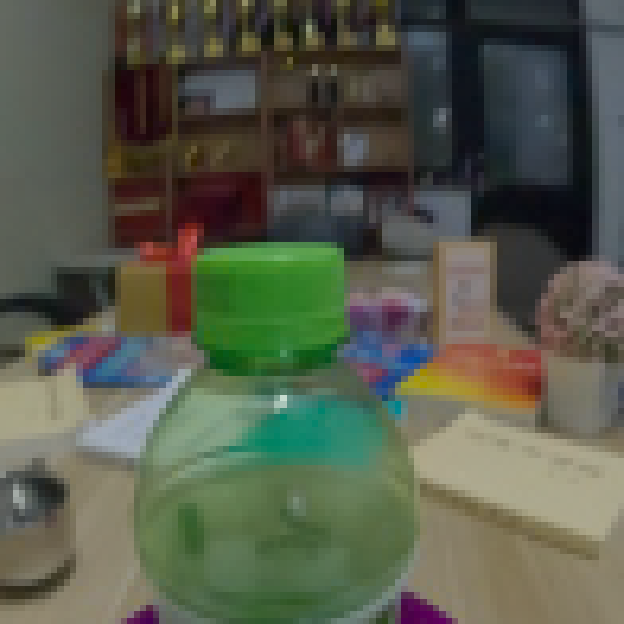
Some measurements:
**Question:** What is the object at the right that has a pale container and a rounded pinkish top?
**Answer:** A potted flower arrangement

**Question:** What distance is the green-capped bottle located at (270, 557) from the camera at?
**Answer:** Measured from the camera, the green-capped bottle located at (270, 557) is 0.08 metres away.

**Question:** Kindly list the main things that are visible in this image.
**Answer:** Bottle, table, gift box, books, metal cup, flowerpot, shelves, trophies

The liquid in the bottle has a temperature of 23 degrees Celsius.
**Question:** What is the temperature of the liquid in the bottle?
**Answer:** The temperature of the liquid in the bottle is 23 degrees Celsius.

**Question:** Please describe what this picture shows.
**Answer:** A clear bottle stands in the foreground of a wooden table strewn with books, a gift box and other items, with shelves of trophies in the background.

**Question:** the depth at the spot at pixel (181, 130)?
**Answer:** In this image, the depth of the spot at pixel (181, 130) is roughly 3.23 metres.

